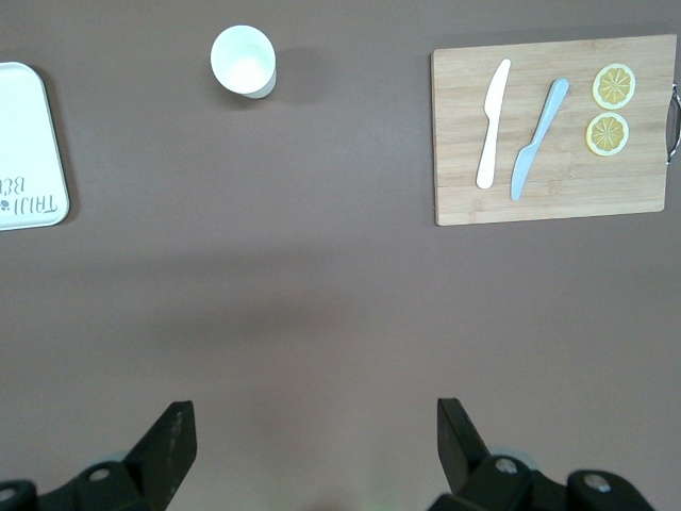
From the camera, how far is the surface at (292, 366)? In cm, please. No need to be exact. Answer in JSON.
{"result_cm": 63}
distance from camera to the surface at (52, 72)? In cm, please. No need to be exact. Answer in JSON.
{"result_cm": 56}
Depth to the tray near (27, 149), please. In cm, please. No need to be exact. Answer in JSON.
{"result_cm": 57}
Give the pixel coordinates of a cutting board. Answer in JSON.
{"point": [553, 133]}
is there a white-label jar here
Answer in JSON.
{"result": false}
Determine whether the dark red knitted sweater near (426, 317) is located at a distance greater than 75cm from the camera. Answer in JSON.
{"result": null}
